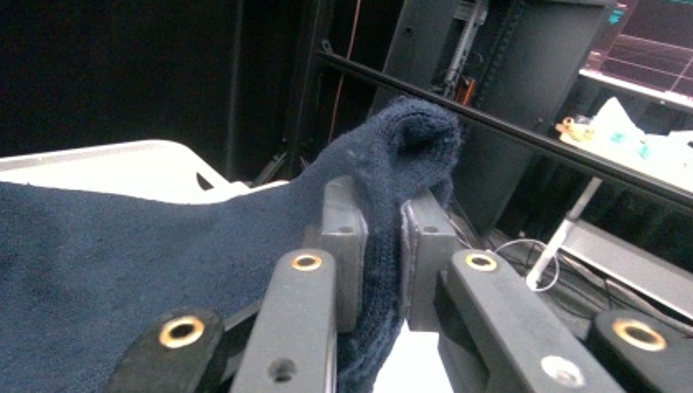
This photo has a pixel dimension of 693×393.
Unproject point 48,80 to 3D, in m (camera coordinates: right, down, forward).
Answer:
(-0.711, -0.278, 0.844)

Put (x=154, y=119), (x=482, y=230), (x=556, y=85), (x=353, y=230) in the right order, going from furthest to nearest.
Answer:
(x=482, y=230)
(x=556, y=85)
(x=154, y=119)
(x=353, y=230)

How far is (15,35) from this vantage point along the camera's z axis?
0.769m

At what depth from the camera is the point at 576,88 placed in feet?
5.020

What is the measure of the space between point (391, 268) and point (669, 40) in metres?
1.553

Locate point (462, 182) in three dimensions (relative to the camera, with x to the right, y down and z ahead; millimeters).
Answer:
(598, -73, 1851)

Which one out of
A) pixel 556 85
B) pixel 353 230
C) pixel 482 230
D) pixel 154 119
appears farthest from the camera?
pixel 482 230

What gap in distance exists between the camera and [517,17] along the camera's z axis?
1563mm

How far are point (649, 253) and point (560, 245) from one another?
28.3 cm

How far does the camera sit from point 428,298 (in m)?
0.082

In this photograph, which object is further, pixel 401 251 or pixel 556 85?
pixel 556 85

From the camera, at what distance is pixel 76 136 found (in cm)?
94.7

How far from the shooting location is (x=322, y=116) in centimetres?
144.5

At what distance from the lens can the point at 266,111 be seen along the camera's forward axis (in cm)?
136.9

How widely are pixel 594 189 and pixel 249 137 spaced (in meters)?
1.296

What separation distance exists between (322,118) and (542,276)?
1173mm

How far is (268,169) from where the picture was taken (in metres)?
1.493

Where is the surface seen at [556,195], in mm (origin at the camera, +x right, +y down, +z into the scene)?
(973, -4, 1658)

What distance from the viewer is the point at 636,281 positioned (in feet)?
4.428

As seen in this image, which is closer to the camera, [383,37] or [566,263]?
[383,37]

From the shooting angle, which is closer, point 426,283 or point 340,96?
point 426,283

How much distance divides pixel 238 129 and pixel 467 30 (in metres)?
1.176

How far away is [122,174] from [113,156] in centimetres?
2.2
